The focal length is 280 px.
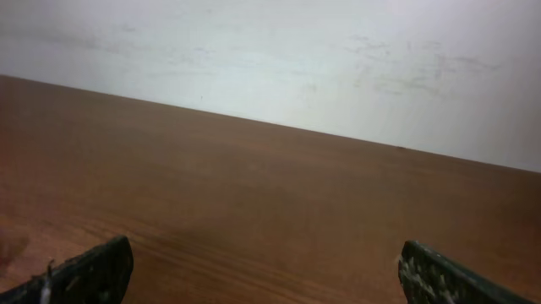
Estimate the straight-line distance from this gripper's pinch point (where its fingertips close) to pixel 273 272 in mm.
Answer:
219

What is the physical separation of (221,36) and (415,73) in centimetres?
40.5

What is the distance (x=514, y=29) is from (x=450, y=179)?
27.2 cm

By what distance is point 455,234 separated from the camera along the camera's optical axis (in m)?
0.365

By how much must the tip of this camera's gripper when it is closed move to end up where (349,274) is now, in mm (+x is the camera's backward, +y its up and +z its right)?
(-202, -99, 89)

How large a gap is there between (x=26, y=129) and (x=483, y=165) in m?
0.909

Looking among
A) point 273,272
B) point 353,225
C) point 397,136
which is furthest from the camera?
point 397,136

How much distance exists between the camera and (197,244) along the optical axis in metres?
0.318

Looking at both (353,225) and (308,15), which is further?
(308,15)

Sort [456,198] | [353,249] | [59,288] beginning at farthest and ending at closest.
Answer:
[456,198], [353,249], [59,288]

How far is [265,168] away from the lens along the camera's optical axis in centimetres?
47.4

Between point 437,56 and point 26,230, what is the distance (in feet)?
2.223

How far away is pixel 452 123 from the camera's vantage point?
54.6 cm

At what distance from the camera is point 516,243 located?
0.359 m

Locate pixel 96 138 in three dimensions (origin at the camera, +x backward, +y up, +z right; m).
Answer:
(-0.522, 0.024, -0.328)

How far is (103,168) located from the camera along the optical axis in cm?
43.7

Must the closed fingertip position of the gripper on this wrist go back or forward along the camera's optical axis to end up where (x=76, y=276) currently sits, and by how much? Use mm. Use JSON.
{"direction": "back", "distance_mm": 27}

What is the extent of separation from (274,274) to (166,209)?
0.170m

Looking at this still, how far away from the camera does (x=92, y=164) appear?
446 mm

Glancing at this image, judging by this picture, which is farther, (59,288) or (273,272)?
(273,272)

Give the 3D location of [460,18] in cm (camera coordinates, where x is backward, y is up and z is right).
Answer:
(-47.0, 23.1, 33.2)

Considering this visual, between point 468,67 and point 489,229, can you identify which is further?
point 468,67

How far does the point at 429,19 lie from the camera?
482 mm

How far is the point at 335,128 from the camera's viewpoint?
0.616m

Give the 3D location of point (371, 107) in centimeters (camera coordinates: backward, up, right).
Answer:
(-57.5, 9.2, 21.7)

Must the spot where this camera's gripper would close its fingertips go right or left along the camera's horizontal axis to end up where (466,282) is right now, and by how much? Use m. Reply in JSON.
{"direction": "right", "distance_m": 0.047}

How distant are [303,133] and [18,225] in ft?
1.621
